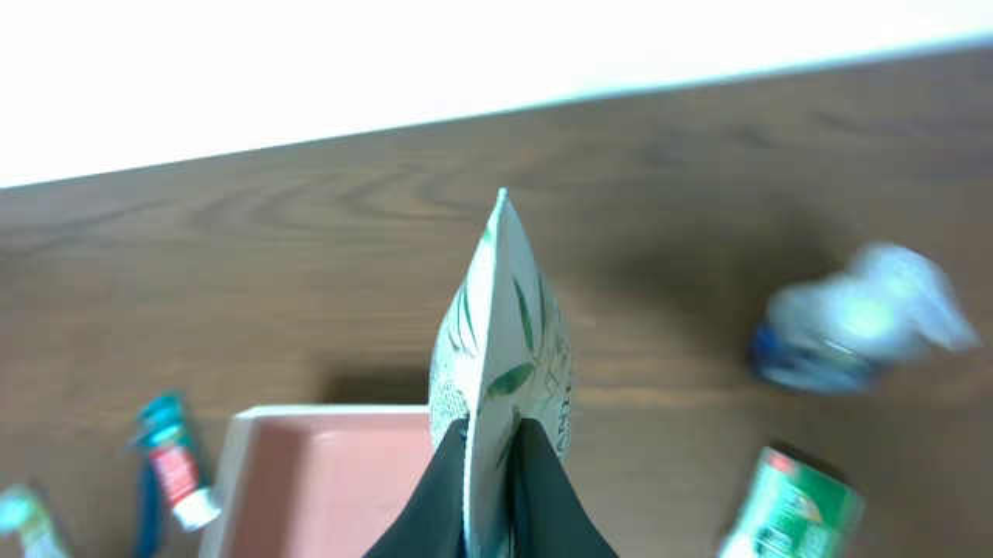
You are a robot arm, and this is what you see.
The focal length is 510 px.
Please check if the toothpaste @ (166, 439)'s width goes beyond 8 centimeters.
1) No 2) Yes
1
